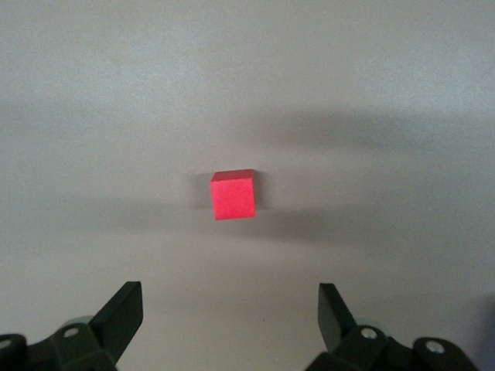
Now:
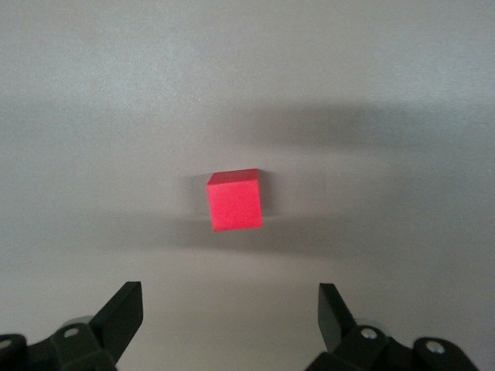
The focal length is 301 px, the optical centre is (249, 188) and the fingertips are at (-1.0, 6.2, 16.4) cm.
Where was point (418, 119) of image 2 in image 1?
[404, 124]
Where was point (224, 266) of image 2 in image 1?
[222, 250]
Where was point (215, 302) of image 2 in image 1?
[213, 283]
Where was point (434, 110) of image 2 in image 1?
[421, 116]
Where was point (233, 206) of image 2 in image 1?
[232, 199]
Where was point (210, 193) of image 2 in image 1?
[213, 189]
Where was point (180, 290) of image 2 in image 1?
[180, 272]
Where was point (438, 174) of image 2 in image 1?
[425, 172]
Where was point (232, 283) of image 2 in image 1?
[229, 265]
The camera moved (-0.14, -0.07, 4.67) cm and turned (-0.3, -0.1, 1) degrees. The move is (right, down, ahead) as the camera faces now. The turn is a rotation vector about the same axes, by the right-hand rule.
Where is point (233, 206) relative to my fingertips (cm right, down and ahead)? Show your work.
In image 1: (232, 199)
Lens distortion: small
Corrected for the turn = (232, 199) rotated by (0.3, 0.1, -1) degrees = (233, 198)
Parallax in y = 198 - 206 = -8 px, too small to triangulate
Depth ≈ 19.3 cm
Right of the camera = (x - centre x) · depth / focal length = (233 - 249) · 19.3 / 301 = -1.0 cm
Down from the camera = (y - centre y) · depth / focal length = (206 - 188) · 19.3 / 301 = 1.2 cm
Offset = (right, down, depth) - fingertips = (-1.0, 1.2, 19.3) - (-1.0, 6.2, 16.4) = (0.0, -5.0, 2.9) cm
Between the fingers? no
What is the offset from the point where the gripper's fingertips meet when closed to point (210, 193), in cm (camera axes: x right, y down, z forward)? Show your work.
In image 1: (213, 189)
Lens distortion: small
Corrected for the turn = (213, 189) rotated by (0.3, 0.1, -1) degrees = (214, 188)
Parallax in y = 188 - 193 = -5 px, too small to triangulate
Depth ≈ 19.2 cm
Right of the camera = (x - centre x) · depth / focal length = (210 - 249) · 19.2 / 301 = -2.5 cm
Down from the camera = (y - centre y) · depth / focal length = (193 - 188) · 19.2 / 301 = 0.3 cm
Offset = (right, down, depth) - fingertips = (-2.5, 0.3, 19.2) - (-1.0, 6.2, 16.4) = (-1.5, -5.9, 2.8) cm
Between the fingers? no
